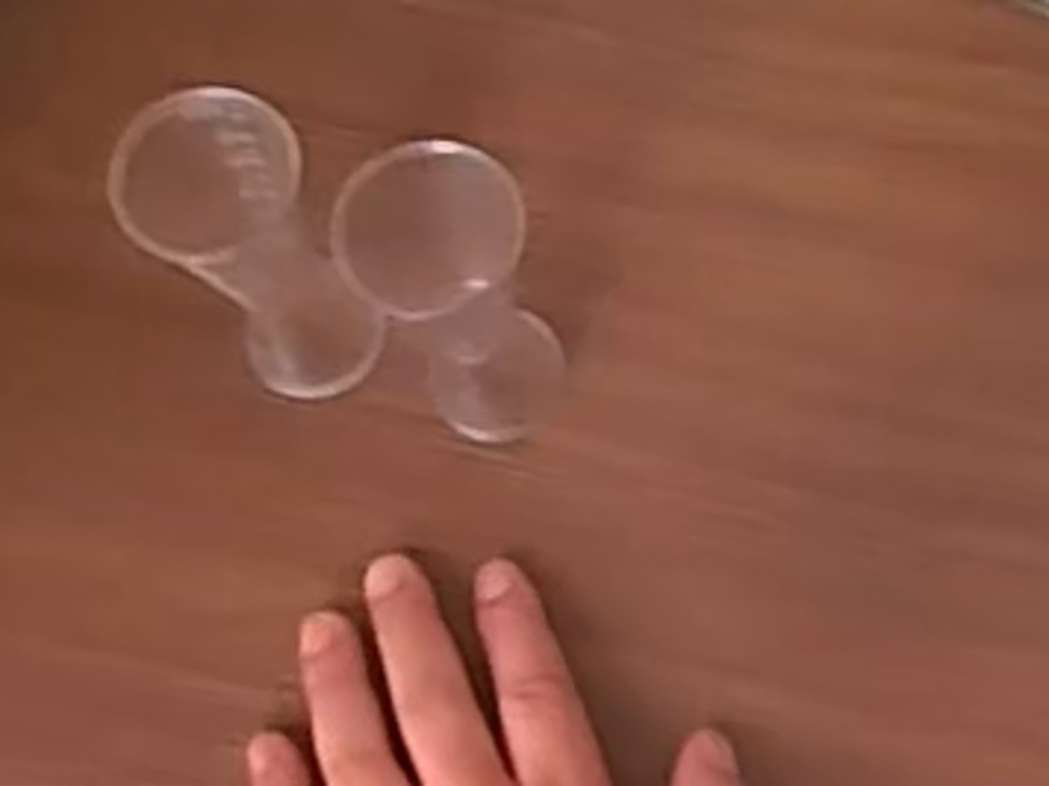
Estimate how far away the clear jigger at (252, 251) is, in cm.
46.7
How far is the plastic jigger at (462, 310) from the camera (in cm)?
46.4
